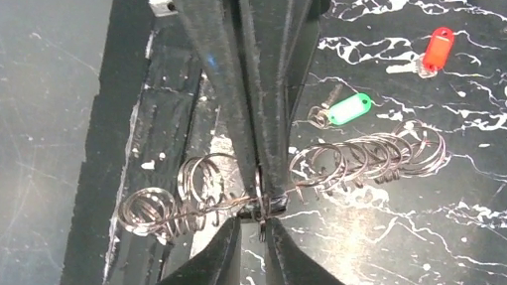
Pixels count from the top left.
In standard image pixel coordinates, would the check x(the red key seen at x=442, y=40) < x(the green key seen at x=356, y=106) pass?
no
If this photo were mirrored side-to-side, on which side of centre would the red key seen at x=442, y=40 be: left or right?
left
If the picture loses rows of pixels from its bottom, does the red key seen at x=442, y=40 outlast the green key seen at x=356, y=106?
yes
